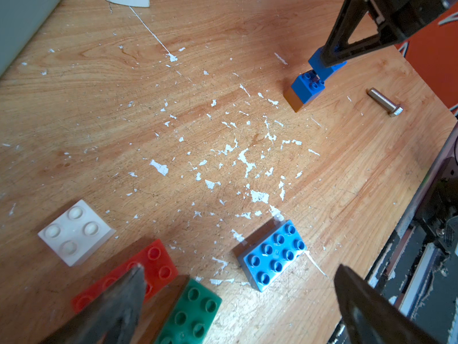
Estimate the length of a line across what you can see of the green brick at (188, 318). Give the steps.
Actual span ~ 3.0 cm
Edge pixels: (172, 310), (208, 330)
Apparent span = sqrt((208 - 172)**2 + (330 - 310)**2) = 41 px
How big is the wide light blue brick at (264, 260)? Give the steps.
Actual span ~ 6.5 cm
Edge pixels: (247, 276), (298, 233)
Apparent span = sqrt((298 - 247)**2 + (276 - 233)**2) = 67 px
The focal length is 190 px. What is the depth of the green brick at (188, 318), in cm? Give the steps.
Distance = focal length * actual span / apparent span = 190 * 3.0 / 41 = 13.9 cm
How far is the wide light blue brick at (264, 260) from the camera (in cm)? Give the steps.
Distance = focal length * actual span / apparent span = 190 * 6.5 / 67 = 18.4 cm
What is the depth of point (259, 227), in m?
0.21
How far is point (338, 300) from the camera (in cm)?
9.3
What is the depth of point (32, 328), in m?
0.13
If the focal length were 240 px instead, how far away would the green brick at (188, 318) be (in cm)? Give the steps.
Distance = focal length * actual span / apparent span = 240 * 3.0 / 41 = 17.6 cm
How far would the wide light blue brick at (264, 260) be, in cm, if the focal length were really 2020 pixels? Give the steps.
Distance = focal length * actual span / apparent span = 2020 * 6.5 / 67 = 196.0 cm
